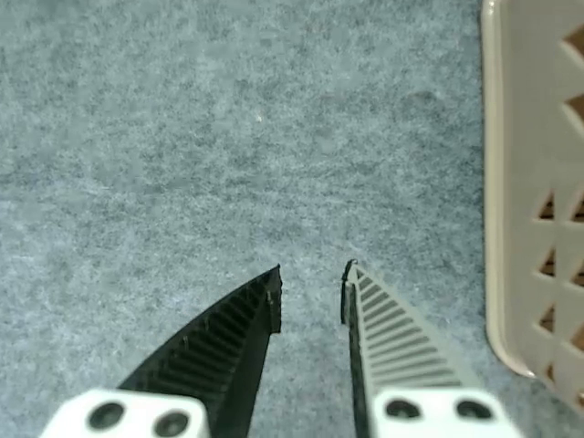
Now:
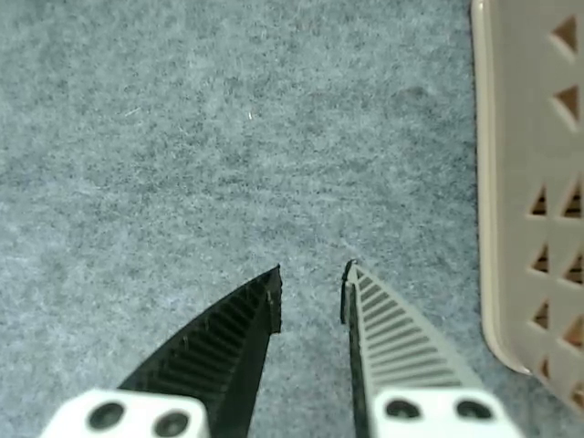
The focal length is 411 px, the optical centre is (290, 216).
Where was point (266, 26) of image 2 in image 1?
[277, 30]
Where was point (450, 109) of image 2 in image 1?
[458, 113]
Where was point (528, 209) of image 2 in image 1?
[536, 213]
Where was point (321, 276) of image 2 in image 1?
[327, 278]
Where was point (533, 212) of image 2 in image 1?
[540, 216]
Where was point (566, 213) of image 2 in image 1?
[575, 218]
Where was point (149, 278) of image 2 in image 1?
[154, 278]
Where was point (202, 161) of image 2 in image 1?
[210, 163]
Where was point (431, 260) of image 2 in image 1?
[436, 263]
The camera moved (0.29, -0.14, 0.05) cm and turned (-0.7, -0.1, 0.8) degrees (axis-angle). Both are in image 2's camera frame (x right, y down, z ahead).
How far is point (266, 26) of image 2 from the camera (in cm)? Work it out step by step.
In image 1: (277, 30)
Lens distortion: small
Corrected for the turn = (277, 30) rotated by (0.7, 0.1, -0.8) degrees = (275, 24)
Disparity in x = 275 − 266 = 9 px, too small to triangulate
Depth by eye ≈ 15.5 cm
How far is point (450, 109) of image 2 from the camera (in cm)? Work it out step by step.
In image 1: (458, 113)
Lens distortion: small
Corrected for the turn = (458, 113) rotated by (0.7, 0.1, -0.8) degrees = (458, 105)
Disparity in x = 458 − 450 = 8 px, too small to triangulate
Depth by eye ≈ 15.2 cm
